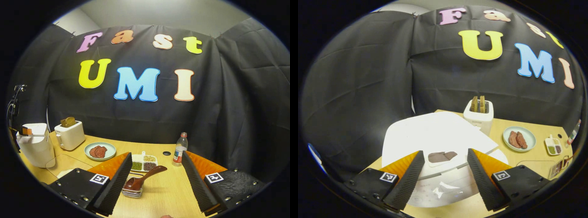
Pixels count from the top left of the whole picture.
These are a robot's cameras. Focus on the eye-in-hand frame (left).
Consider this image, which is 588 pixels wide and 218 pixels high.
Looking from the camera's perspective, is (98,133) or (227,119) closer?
(227,119)

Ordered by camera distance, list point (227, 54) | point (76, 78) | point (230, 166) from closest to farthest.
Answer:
point (230, 166) < point (227, 54) < point (76, 78)

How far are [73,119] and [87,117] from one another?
237mm

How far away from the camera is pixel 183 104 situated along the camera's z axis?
76.5cm

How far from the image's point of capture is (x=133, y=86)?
2.598ft

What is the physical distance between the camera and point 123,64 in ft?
2.592

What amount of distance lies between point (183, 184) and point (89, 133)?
87.1 cm

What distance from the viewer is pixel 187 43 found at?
746 mm

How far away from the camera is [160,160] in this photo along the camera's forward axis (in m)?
0.507

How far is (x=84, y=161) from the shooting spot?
40.6 centimetres

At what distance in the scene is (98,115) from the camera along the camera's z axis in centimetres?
81.5

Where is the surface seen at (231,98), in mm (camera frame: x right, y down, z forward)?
(616, -97, 527)

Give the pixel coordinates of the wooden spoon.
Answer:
(143,179)

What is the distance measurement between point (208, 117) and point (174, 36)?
97.1 centimetres

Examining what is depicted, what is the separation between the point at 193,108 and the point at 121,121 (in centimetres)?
60.2

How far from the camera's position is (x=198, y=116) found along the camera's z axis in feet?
2.428

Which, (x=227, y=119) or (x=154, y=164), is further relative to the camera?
(x=227, y=119)

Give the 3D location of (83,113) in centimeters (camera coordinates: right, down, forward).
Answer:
(-57.1, 4.5, 81.5)
